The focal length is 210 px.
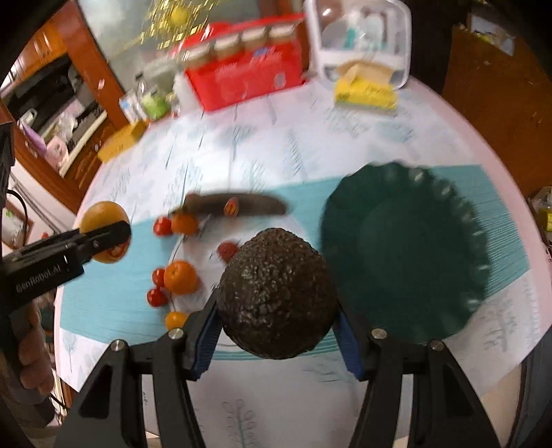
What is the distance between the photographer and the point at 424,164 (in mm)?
278

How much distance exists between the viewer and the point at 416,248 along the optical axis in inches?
8.51

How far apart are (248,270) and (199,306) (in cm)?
19.2

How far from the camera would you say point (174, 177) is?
0.371 meters

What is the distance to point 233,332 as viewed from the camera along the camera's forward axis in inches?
3.44

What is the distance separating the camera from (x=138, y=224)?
0.334 meters

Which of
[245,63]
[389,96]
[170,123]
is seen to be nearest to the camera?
[389,96]

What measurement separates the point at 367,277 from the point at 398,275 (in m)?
0.039

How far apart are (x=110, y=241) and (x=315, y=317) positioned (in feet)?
0.456

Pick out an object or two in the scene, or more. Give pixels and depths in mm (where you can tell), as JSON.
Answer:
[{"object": "dark long fruit", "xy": [242, 203], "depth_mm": 267}, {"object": "white plastic container", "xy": [359, 38]}, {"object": "yellow packet", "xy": [366, 91], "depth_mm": 321}, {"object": "dark bumpy avocado", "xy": [278, 296], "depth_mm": 81}, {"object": "empty dark green scalloped plate", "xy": [404, 252], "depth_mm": 218}, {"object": "teal placemat", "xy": [104, 293], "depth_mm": 281}]

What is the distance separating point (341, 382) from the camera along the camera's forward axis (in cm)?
17.5

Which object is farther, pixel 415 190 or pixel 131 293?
pixel 131 293

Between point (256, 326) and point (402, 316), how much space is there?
0.588 feet

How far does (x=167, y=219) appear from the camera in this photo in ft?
0.963

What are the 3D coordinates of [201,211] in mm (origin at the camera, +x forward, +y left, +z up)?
(273, 102, 35)

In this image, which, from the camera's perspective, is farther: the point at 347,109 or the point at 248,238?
the point at 347,109

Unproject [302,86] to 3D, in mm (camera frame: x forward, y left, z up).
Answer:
(462, -70, 409)

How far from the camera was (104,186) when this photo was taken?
1.472ft
